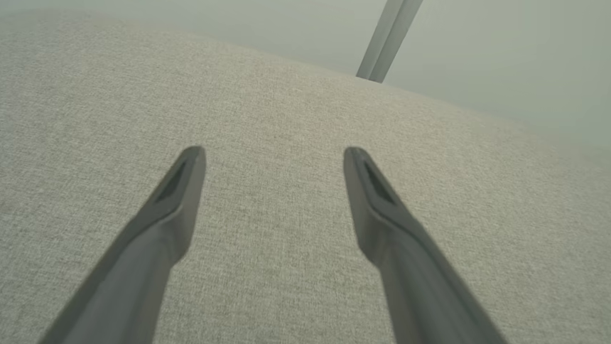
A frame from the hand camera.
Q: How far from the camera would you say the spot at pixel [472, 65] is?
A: 80.6cm
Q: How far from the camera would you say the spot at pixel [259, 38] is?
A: 72.3cm
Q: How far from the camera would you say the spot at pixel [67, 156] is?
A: 19.9cm
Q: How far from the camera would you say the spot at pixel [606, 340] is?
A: 23.1cm
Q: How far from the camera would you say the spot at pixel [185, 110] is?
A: 26.6cm
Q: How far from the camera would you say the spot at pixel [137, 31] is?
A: 34.6cm
